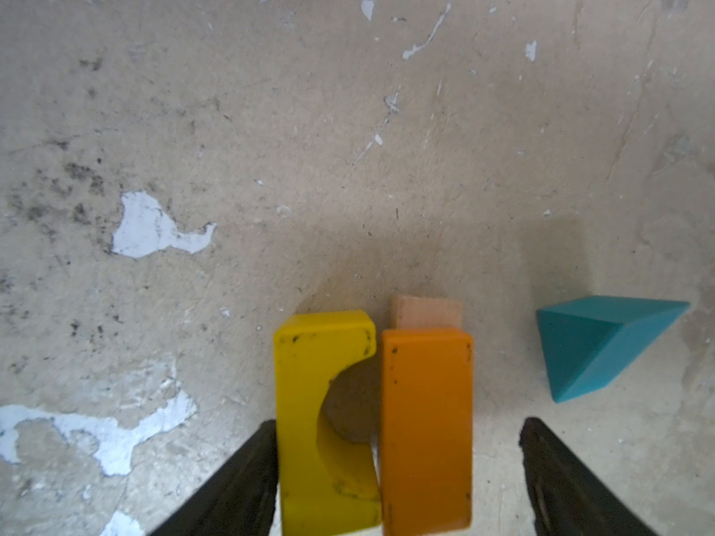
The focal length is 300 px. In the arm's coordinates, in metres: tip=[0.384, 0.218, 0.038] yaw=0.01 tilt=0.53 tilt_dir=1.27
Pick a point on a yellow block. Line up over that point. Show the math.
Yellow block: at (328, 479)
Going straight down, the gripper lands at: (396, 438)
Gap right in the image ≈ -0.020 m
Gap up in the image ≈ -0.007 m
Image right, in the arm's axes = (cos(yaw), sin(yaw)) = (cos(0.01), sin(0.01)) = (1.000, 0.010)
Image up, in the arm's axes = (-sin(yaw), cos(yaw)) = (-0.010, 1.000)
Move = gap right * image right + gap up * image up = -0.020 * (1.000, 0.010) + (-0.007) * (-0.010, 1.000) = (-0.020, -0.007) m
Target = tip + move = (0.384, 0.218) + (-0.020, -0.007) = (0.364, 0.211) m
Length of the move = sqrt((-0.020)^2 + (-0.007)^2) = 0.021 m
Lined up before the move (within 0.02 m)? 0.021 >= 0.02, so no
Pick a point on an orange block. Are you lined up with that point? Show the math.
Orange block: at (426, 404)
Going straight down, the gripper lands at: (396, 438)
Gap right in the image ≈ 0.008 m
Gap up in the image ≈ 0.012 m
Image right, in the arm's axes = (cos(yaw), sin(yaw)) = (cos(0.01), sin(0.01)) = (1.000, 0.010)
Image up, in the arm's axes = (-sin(yaw), cos(yaw)) = (-0.010, 1.000)
Move = gap right * image right + gap up * image up = 0.008 * (1.000, 0.010) + 0.012 * (-0.010, 1.000) = (0.008, 0.012) m
Target = tip + move = (0.384, 0.218) + (0.008, 0.012) = (0.392, 0.230) m
Length of the move = sqrt(0.008^2 + 0.012^2) = 0.014 m
Lined up (within 0.02 m)? 0.014 < 0.02, so yes
